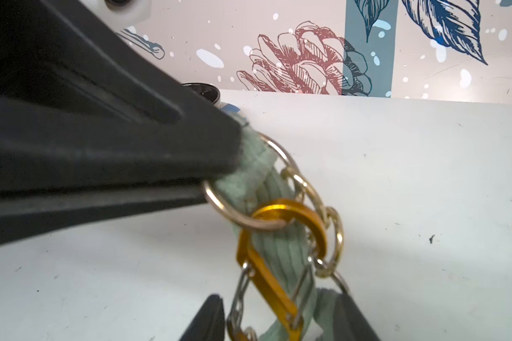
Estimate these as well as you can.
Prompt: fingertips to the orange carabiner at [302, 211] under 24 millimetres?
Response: nope

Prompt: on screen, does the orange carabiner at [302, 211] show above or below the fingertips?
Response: above

